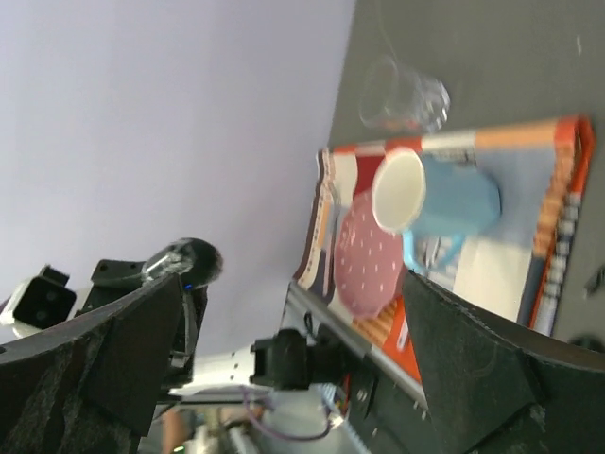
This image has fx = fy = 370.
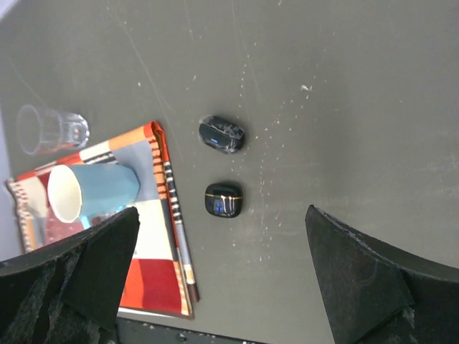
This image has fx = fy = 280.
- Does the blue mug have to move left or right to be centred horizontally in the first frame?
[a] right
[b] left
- [b]
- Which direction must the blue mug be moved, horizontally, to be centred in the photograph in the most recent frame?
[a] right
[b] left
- [a]
